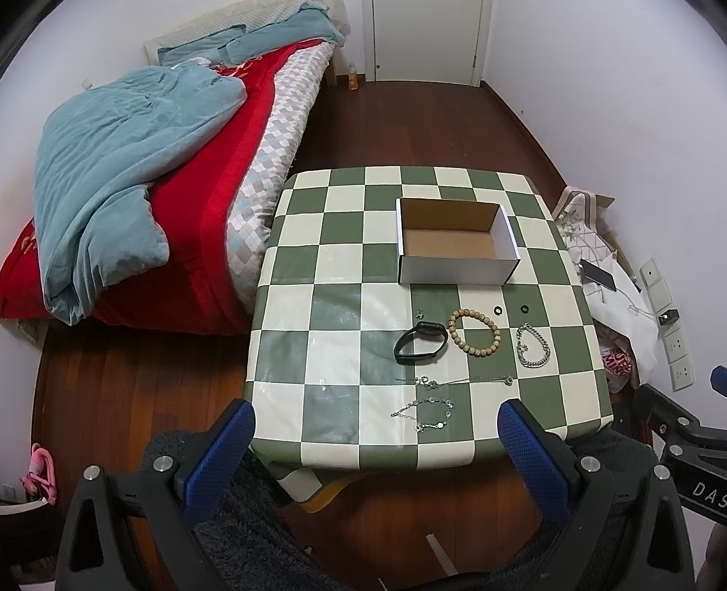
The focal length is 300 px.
Question: Which of the spot at <441, 226> and the open cardboard box at <456, 275> is at the greater distance from the camera?
Answer: The spot at <441, 226>.

Question: Taking the spot at <590, 498> as the closer one, how much farther is the spot at <524, 165> (millimeters)?
Answer: 1254 millimeters.

Question: distance camera the checkered table at <323, 295>
(in millimeters)
Answer: 445 millimeters.

